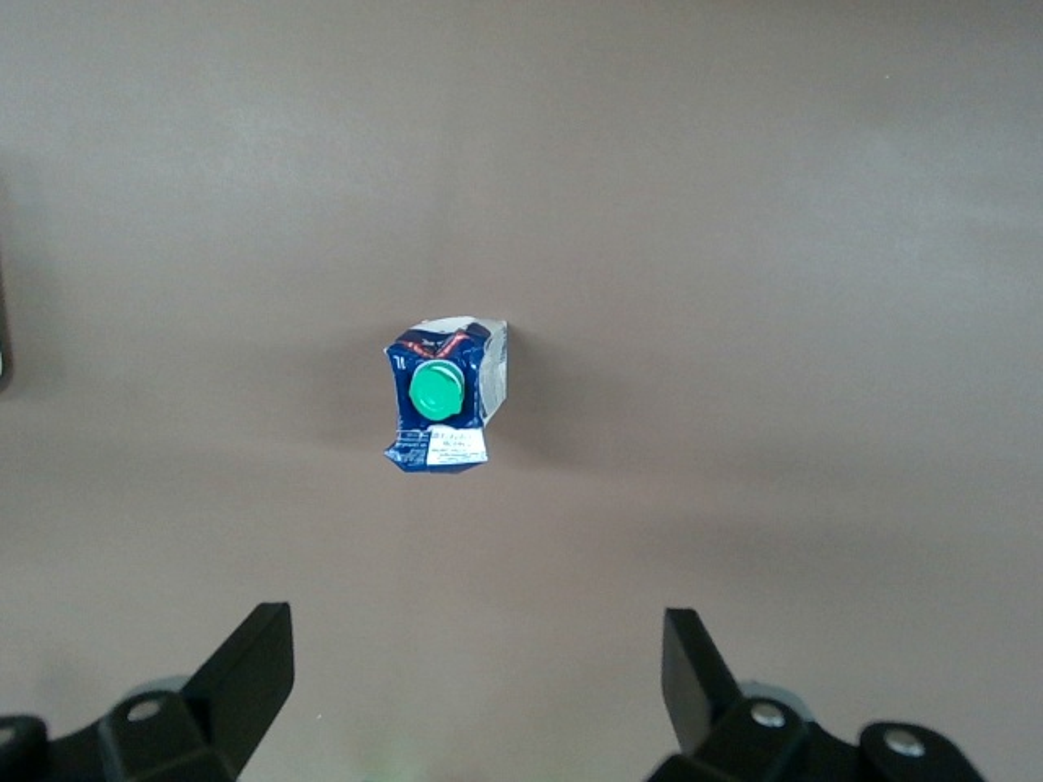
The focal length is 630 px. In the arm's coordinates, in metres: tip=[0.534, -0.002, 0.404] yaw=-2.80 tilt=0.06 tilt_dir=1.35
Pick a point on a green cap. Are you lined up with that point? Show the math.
Green cap: at (435, 386)
Spot straight below the gripper: (523, 385)
Gap right in the picture ~ -0.044 m
Gap up in the picture ~ 0.031 m
Picture right, in the arm's axes = (cos(yaw), sin(yaw)) = (cos(-2.80), sin(-2.80)) = (-0.942, -0.335)
Picture up, in the arm's axes = (-sin(yaw), cos(yaw)) = (0.335, -0.942)
Move = gap right * picture right + gap up * picture up = -0.044 * (-0.942, -0.335) + 0.031 * (0.335, -0.942) = (0.052, -0.014) m
Target = tip + move = (0.534, -0.002) + (0.052, -0.014) = (0.586, -0.016) m
Length of the move = sqrt(0.052**2 + (-0.014)**2) = 0.054 m
Lined up (within 0.02 m)? 0.054 >= 0.02, so no
